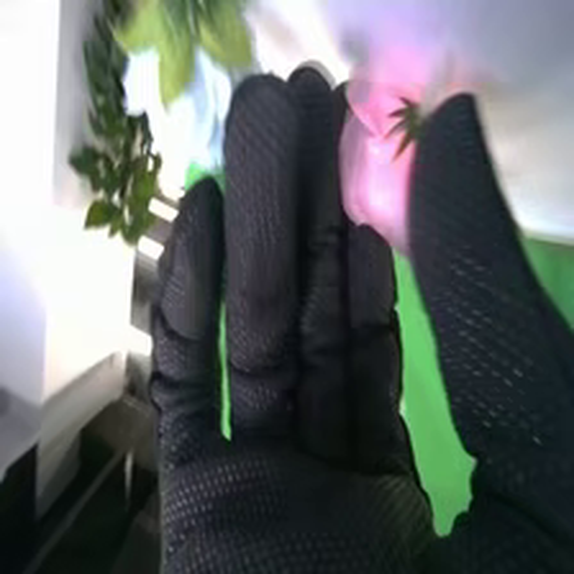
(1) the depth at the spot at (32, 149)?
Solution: 223.1 cm
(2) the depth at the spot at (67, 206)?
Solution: 238.1 cm
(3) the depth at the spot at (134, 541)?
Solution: 211.7 cm
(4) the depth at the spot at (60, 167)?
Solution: 226.6 cm
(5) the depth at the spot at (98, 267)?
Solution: 279.3 cm
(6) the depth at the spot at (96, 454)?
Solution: 282.0 cm
